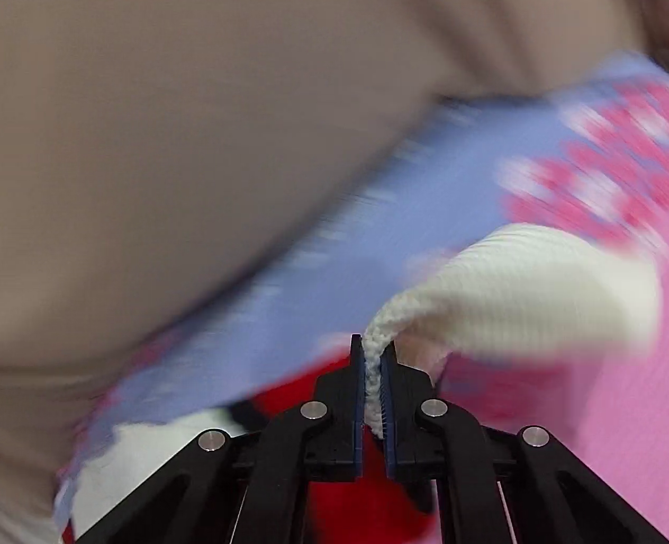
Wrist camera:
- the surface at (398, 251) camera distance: 269 mm.
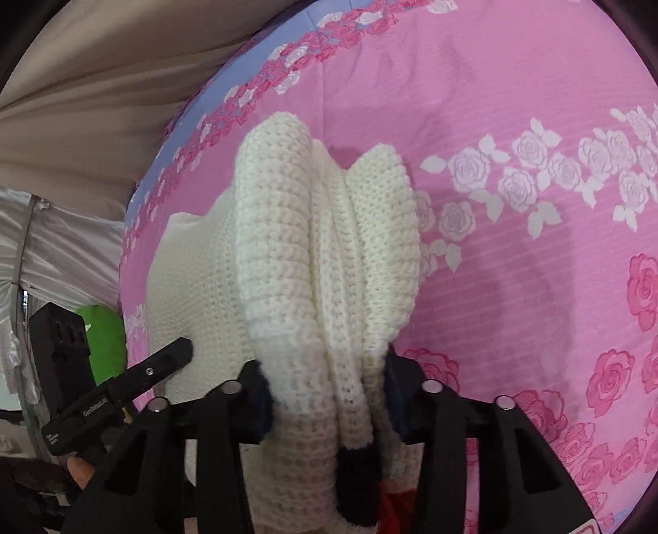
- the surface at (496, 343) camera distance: 98 mm.
